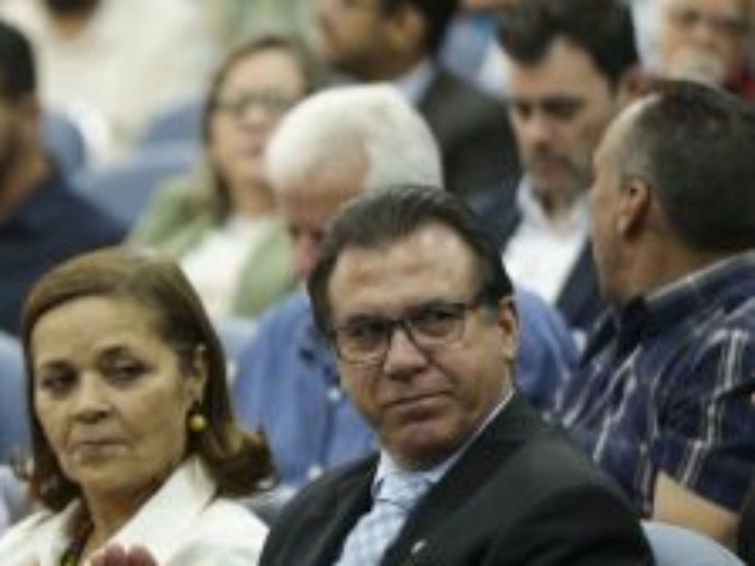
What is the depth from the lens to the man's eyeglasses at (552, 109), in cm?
1071.1
